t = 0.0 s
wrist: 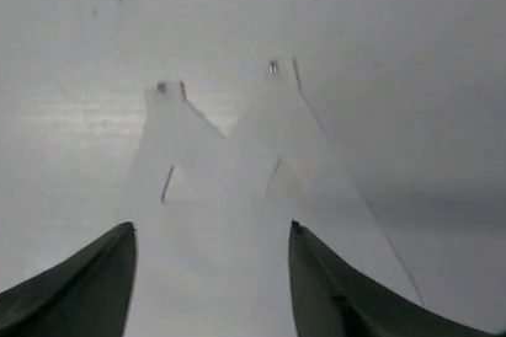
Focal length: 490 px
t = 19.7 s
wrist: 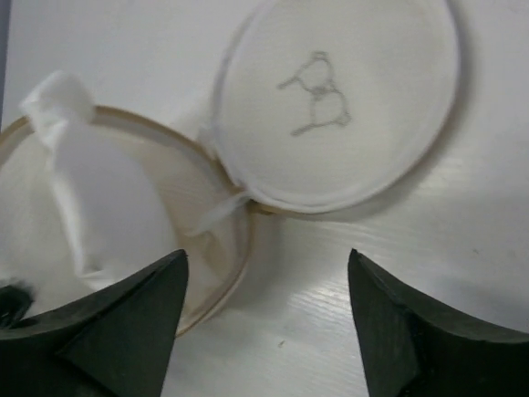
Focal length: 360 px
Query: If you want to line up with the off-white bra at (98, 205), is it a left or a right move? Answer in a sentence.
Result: To grasp the off-white bra at (98, 205), the jaws have to slide left.
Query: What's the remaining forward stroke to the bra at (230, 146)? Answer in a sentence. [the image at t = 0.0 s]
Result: The approach-axis offset between the TCP and the bra at (230, 146) is 7.2 cm.
